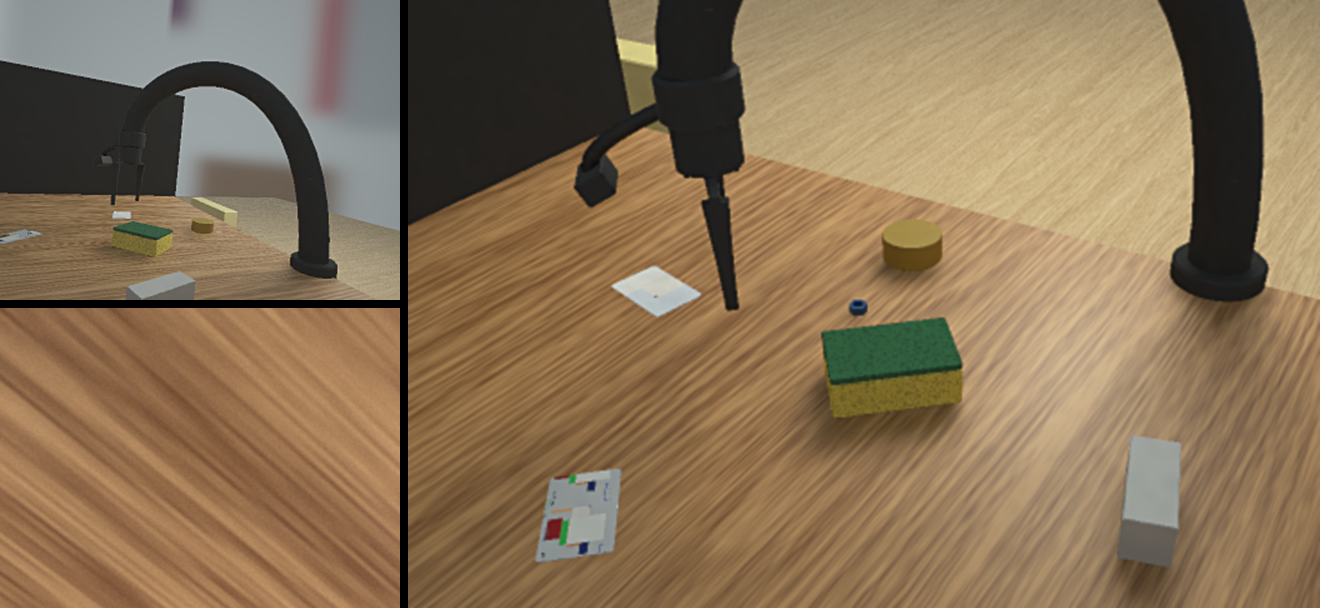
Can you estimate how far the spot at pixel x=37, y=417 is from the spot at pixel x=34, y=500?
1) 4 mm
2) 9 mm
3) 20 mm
3
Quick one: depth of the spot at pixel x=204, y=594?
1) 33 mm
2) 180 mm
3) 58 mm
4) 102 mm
2
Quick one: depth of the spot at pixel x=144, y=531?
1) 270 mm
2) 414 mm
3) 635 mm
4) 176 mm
4
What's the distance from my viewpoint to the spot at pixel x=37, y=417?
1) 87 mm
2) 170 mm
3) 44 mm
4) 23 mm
2
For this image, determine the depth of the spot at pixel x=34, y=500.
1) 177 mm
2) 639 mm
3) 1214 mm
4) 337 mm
1
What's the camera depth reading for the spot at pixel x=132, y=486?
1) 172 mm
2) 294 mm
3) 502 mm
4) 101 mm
1
